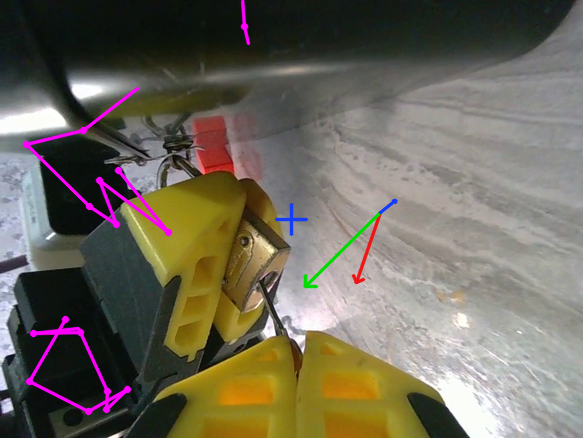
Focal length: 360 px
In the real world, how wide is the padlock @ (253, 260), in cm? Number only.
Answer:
1.9
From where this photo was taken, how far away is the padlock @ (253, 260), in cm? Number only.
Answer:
11.8
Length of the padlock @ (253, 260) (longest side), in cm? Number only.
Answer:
3.2
